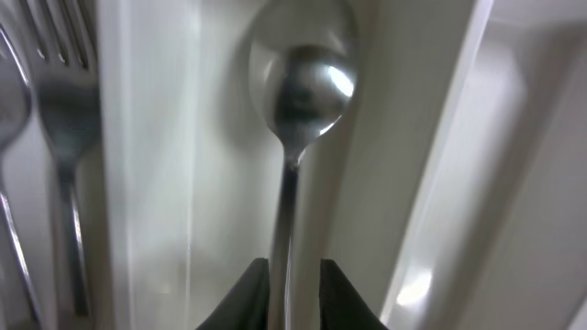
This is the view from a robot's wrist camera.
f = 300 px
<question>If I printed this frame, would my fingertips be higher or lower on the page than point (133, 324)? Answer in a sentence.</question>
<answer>The fingertips are higher in the frame.</answer>
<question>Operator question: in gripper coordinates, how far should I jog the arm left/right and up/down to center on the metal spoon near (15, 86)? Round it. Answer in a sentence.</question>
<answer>The alignment correction needed for the metal spoon near (15, 86) in the gripper frame is 0.11m left and 0.05m up.</answer>
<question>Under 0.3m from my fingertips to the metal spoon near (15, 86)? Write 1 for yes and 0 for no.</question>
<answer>1</answer>
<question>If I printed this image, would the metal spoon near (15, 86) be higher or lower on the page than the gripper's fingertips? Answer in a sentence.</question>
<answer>In the image, the metal spoon near (15, 86) appears higher than the gripper's fingertips.</answer>
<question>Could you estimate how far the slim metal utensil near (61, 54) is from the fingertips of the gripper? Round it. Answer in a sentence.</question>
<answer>The fingertips are 0.12m from the slim metal utensil near (61, 54).</answer>
